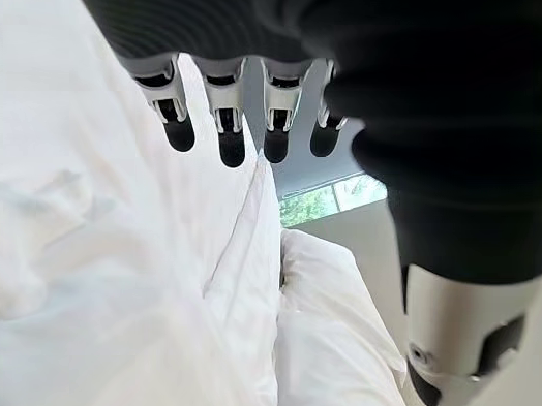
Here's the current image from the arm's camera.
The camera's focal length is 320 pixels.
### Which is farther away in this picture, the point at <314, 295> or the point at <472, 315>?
the point at <314, 295>

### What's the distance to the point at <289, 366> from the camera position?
632 mm

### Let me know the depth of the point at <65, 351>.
180 mm

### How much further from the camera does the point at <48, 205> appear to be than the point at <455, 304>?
139 mm

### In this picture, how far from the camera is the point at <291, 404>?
560 mm

